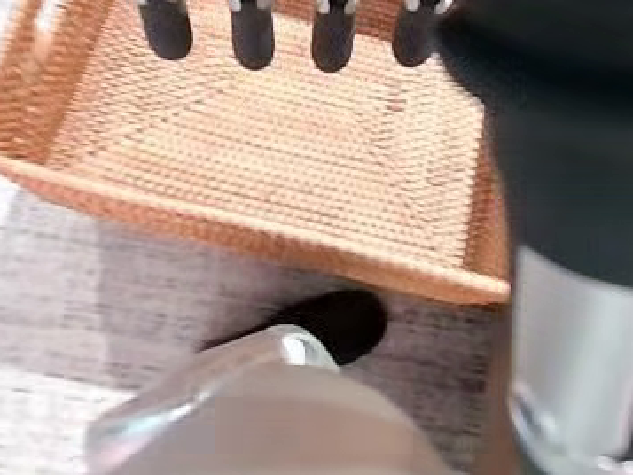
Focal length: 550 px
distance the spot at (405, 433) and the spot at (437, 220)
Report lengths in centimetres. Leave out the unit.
32.6
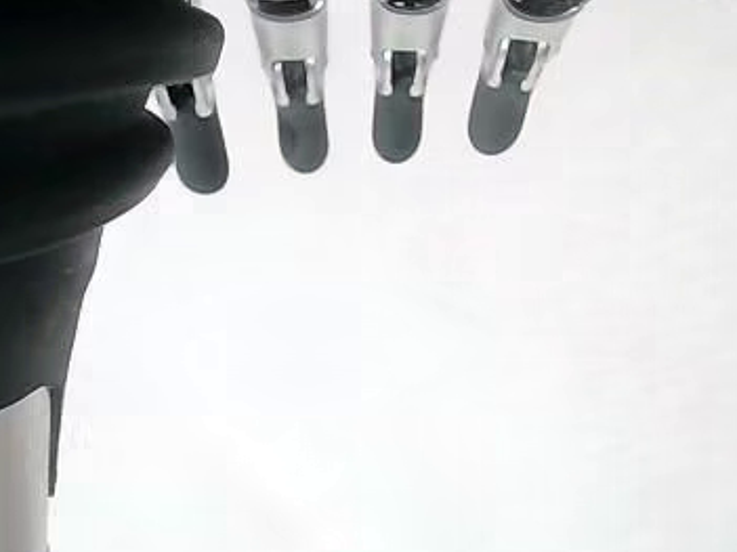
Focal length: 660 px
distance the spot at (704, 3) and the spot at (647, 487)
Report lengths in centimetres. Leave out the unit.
18.5
